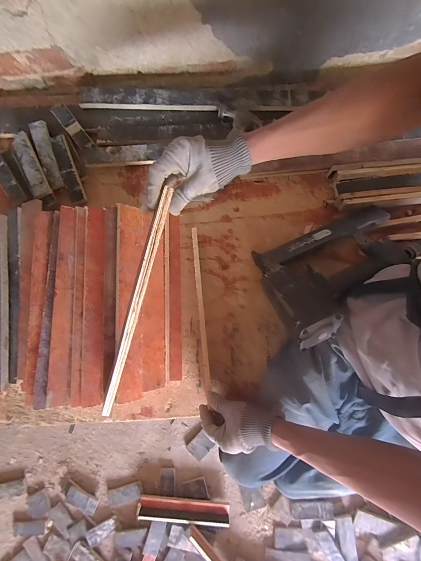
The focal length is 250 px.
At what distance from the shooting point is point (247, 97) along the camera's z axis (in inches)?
23.98

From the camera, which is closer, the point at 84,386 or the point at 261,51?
the point at 84,386

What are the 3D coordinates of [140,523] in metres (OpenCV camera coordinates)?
(-0.309, 1.064, 1.079)

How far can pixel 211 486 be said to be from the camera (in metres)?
1.103

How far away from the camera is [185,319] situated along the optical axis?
1.834 feet

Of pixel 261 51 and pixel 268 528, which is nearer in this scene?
pixel 261 51

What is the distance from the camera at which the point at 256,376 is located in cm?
54.3

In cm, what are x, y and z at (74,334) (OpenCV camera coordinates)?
(-25.2, 10.1, 45.8)

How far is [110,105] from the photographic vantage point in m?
0.601

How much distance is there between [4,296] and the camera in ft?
1.696

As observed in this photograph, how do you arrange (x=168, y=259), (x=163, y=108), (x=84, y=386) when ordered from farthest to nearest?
(x=163, y=108) → (x=168, y=259) → (x=84, y=386)

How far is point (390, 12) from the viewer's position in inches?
21.33

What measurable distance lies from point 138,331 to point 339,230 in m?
0.475

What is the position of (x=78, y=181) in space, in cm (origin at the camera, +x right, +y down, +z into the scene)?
(-30.8, -23.2, 57.8)

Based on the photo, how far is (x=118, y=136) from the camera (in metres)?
0.599

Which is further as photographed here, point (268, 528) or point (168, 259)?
point (268, 528)

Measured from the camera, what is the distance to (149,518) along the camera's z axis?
103.1cm

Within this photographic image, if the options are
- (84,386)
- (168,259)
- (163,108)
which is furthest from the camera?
(163,108)

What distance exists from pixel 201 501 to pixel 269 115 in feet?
4.759

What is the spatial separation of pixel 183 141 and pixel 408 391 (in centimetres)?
47.1

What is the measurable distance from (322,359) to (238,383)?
19.2cm

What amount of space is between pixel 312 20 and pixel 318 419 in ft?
2.674

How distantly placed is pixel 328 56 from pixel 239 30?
0.246m
